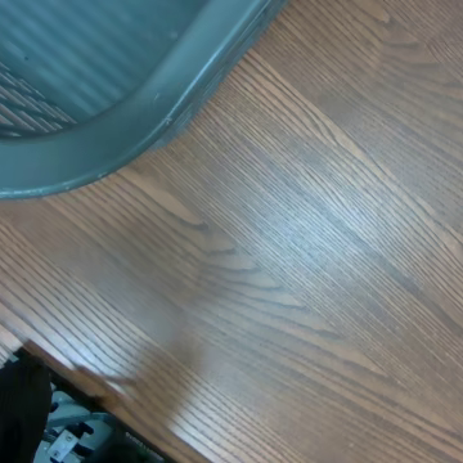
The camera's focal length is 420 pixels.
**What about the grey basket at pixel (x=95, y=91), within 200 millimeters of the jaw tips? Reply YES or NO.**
NO

